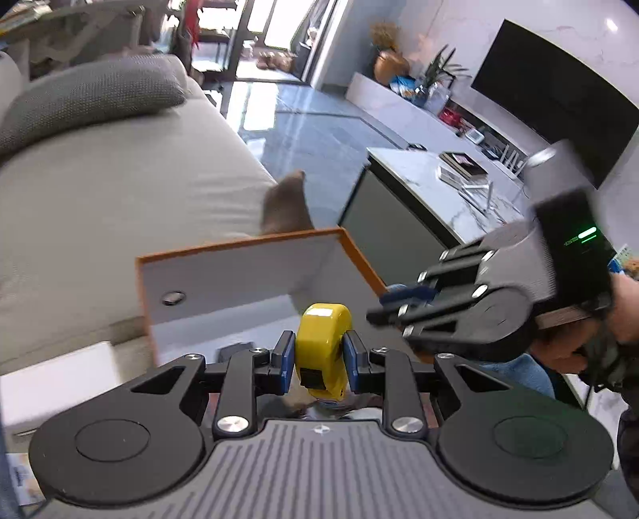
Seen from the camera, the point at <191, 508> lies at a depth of 0.034m.
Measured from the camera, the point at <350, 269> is 0.306m away.
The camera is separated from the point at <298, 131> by 1.827m.
